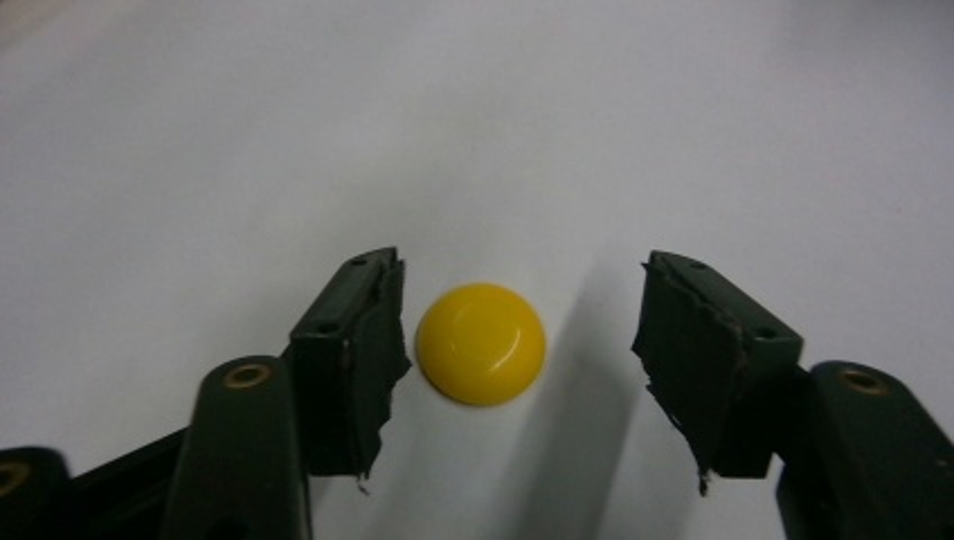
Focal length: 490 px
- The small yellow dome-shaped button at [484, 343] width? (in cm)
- approx. 2.8 centimetres
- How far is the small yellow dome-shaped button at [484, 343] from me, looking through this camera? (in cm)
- approx. 11.0 centimetres
